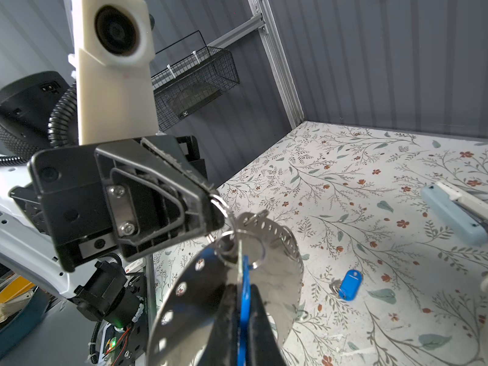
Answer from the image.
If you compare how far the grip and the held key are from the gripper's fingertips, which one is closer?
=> held key
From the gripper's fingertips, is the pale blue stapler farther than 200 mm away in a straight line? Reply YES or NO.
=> YES.
